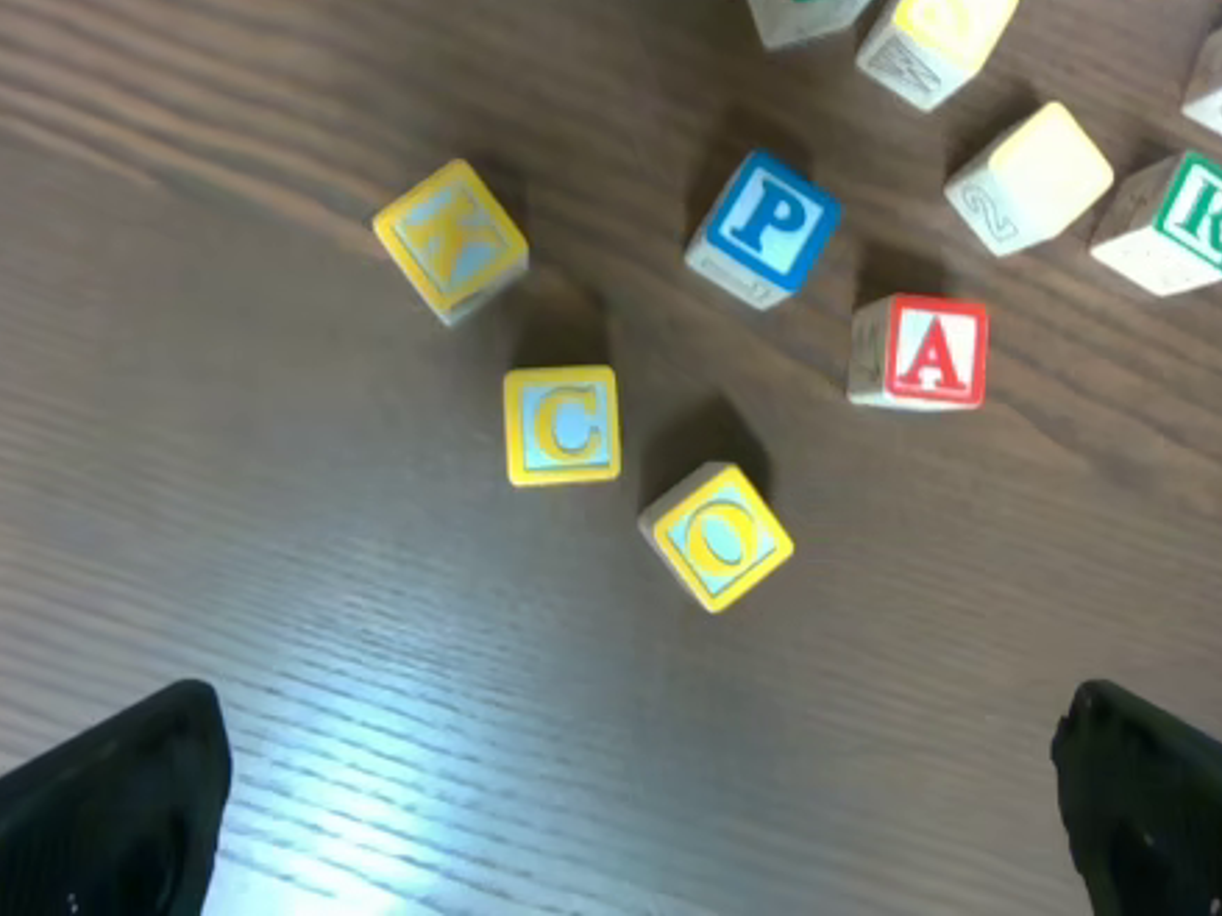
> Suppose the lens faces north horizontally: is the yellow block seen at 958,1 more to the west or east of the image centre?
east
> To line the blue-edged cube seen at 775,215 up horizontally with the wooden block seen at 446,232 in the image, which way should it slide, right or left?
left
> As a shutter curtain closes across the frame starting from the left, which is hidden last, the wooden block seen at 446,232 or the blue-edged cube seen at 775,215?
the blue-edged cube
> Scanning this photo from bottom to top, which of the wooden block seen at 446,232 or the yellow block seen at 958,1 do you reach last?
the yellow block
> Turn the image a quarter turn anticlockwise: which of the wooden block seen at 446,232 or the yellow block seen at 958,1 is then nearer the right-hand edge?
the wooden block
